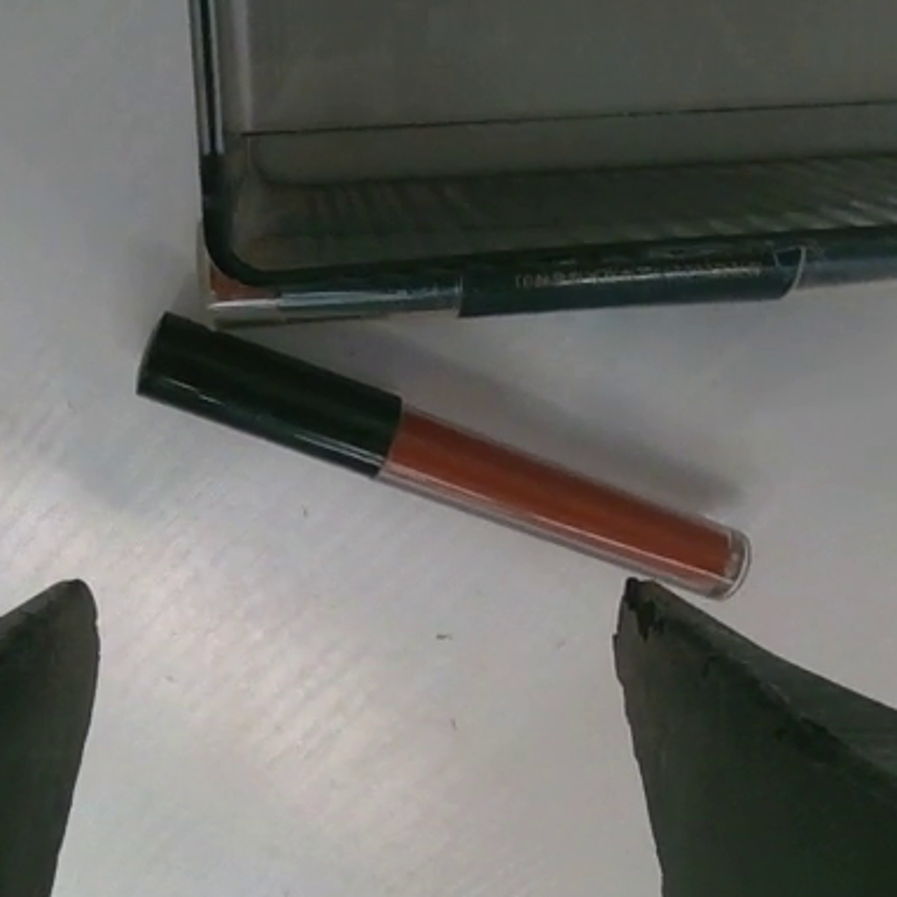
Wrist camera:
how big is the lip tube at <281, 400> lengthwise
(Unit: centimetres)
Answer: 10.7
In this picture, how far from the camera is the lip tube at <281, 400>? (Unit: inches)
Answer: 5.9
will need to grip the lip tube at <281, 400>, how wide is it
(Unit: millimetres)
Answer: 12
